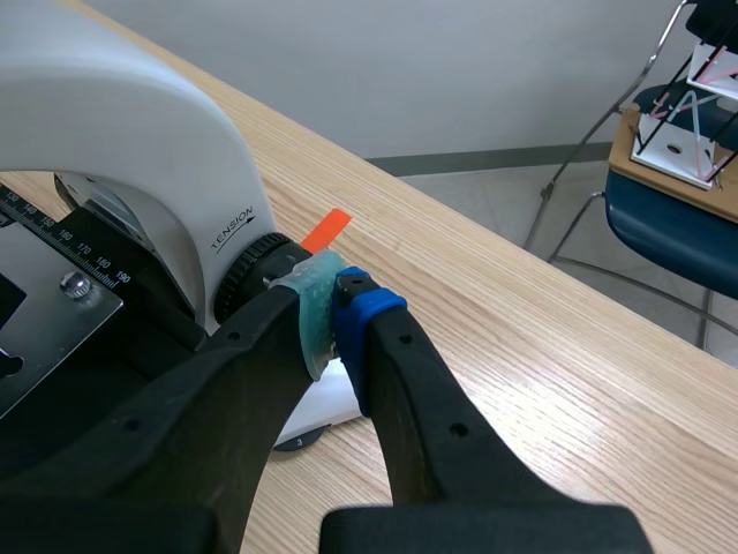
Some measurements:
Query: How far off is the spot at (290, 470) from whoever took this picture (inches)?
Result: Roughly 12.0 inches.
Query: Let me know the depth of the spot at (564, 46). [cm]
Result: About 110.1 centimetres.
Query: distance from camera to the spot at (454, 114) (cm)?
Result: 123.4 centimetres from the camera.
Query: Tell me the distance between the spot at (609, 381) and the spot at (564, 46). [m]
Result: It comes to 1.025 metres.
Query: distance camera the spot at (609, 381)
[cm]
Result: Somewhere near 35.7 centimetres.
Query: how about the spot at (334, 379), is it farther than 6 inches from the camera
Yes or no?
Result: Yes.
